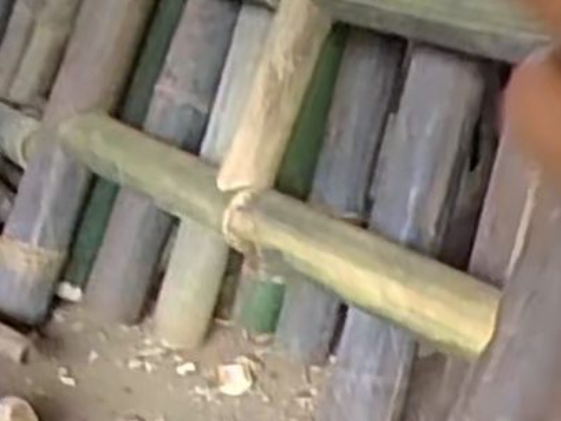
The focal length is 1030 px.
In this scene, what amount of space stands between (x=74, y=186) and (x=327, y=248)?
0.37 m

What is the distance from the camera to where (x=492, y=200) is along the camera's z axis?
81.9 centimetres

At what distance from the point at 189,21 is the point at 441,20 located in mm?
373

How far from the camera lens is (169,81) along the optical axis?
3.729ft

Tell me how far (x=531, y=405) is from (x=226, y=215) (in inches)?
13.35

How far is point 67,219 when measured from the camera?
1.10 meters

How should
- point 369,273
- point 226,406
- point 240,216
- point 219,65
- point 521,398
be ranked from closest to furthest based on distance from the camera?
1. point 521,398
2. point 369,273
3. point 240,216
4. point 226,406
5. point 219,65

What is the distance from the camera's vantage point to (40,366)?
3.384 feet

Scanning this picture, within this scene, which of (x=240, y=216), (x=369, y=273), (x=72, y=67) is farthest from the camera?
(x=72, y=67)

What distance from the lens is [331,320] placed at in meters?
1.06

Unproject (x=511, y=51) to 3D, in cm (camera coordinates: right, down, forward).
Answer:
(17.2, -11.8, 76.3)

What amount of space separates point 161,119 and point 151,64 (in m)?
0.16

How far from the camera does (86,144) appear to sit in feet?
3.42

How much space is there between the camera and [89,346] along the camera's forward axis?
1102mm

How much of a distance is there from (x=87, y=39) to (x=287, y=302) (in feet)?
1.33

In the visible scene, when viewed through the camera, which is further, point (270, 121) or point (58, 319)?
point (58, 319)

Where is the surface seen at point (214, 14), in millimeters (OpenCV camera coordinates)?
(-68, -201, 1056)

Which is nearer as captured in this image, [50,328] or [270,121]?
[270,121]

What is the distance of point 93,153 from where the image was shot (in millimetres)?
1037

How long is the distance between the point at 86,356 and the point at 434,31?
0.53 meters

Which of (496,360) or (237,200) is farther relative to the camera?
(237,200)

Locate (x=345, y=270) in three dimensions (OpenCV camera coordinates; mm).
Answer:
(50, 46, 789)

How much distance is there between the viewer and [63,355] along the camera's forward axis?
3.575 ft
